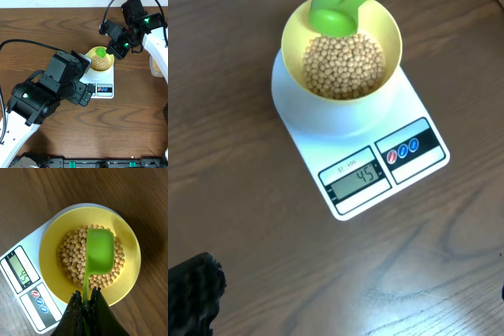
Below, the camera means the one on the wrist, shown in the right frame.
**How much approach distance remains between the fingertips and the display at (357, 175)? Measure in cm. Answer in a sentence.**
The forward distance from the fingertips along the tool axis to the display at (357, 175) is 23.3 cm.

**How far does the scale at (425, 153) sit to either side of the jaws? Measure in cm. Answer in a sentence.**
I need to move sideways to line up with the scale at (425, 153), and the move is 6.8 cm to the right.

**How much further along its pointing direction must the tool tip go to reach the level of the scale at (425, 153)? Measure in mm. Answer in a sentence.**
Only counting the approach direction, the scale at (425, 153) is forward of the fingertip plane by 251 mm.

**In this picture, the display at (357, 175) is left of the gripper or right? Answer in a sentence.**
In this image, the display at (357, 175) sits on the gripper's left.

